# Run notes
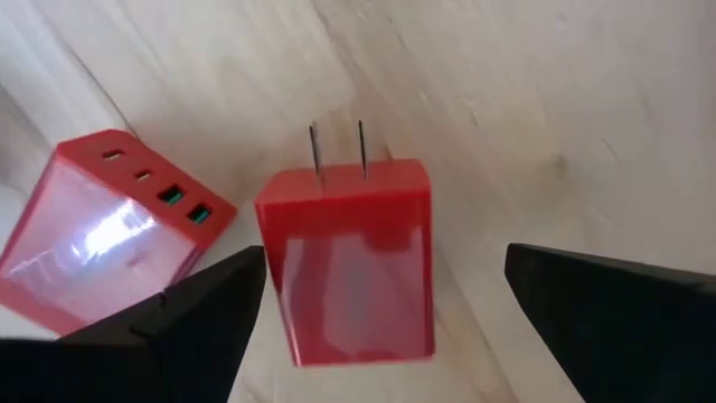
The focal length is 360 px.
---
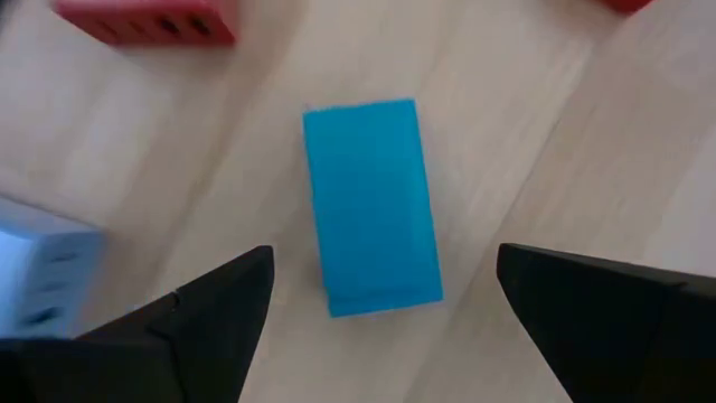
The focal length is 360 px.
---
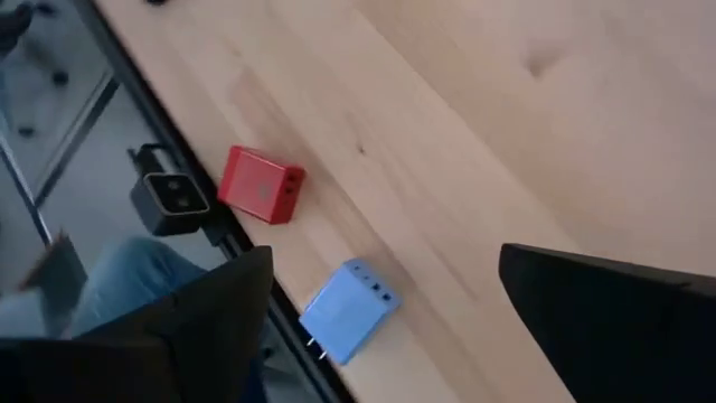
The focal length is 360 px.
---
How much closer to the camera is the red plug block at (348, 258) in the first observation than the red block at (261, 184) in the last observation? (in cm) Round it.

18 centimeters

